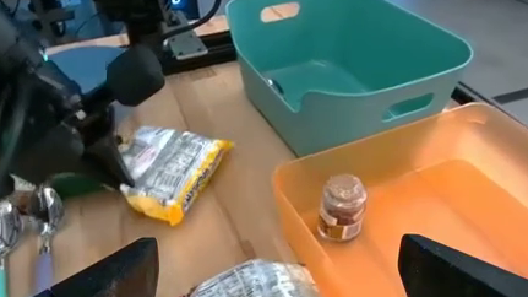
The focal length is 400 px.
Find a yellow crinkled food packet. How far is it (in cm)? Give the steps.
Position in the image: (173, 157)
Endpoints: (131, 140), (202, 188)
Span in the image = √((202 - 131)² + (188 - 140)²) = 86 px
Physical span ≈ 9.5 cm
Depth = focal length · physical span / span in the image = 400 · 9.5 / 86 = 44.2 cm
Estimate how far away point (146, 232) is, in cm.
39.9
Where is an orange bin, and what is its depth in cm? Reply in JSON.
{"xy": [475, 185], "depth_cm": 42.4}
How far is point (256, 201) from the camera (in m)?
0.422
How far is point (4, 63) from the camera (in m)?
0.269
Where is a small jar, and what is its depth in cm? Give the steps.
Position in the image: (344, 194)
Endpoints: (337, 241), (348, 174)
Span in the image = √((348 - 337)² + (241 - 174)²) = 68 px
Physical span ≈ 6.4 cm
Depth = focal length · physical span / span in the image = 400 · 6.4 / 68 = 37.6 cm
